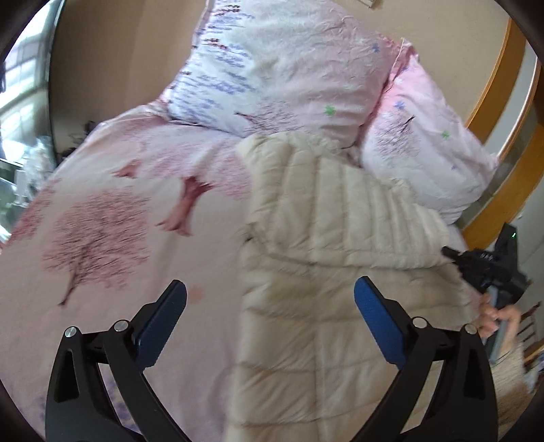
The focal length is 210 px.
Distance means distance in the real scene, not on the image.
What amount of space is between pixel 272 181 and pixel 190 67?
29.0cm

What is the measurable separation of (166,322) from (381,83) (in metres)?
0.534

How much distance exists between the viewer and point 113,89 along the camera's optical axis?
1.165 ft

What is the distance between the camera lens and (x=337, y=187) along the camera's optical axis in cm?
25.9

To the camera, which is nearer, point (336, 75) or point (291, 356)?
point (291, 356)

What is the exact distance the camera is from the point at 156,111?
1.011 feet

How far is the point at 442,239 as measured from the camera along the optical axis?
27.2 cm

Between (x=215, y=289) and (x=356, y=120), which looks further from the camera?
(x=356, y=120)

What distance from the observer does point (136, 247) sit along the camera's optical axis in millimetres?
164

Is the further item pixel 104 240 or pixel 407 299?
pixel 407 299

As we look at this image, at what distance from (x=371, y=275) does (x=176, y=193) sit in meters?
0.246

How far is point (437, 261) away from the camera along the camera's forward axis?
0.873ft

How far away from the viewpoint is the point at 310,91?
31.6cm

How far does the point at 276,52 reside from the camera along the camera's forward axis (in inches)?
10.79

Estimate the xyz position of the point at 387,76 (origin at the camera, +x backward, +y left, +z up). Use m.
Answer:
(-0.329, -0.263, 0.329)

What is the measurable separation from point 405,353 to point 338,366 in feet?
0.363

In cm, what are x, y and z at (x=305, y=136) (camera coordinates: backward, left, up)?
(-33.2, -6.0, 14.8)
